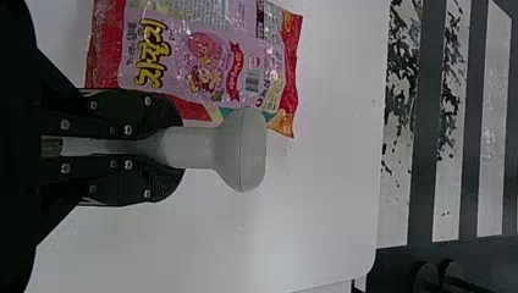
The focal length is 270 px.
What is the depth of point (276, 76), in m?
0.321
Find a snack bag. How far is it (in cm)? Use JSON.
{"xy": [204, 51], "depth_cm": 28.3}
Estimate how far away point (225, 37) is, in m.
0.293
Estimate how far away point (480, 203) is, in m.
2.386
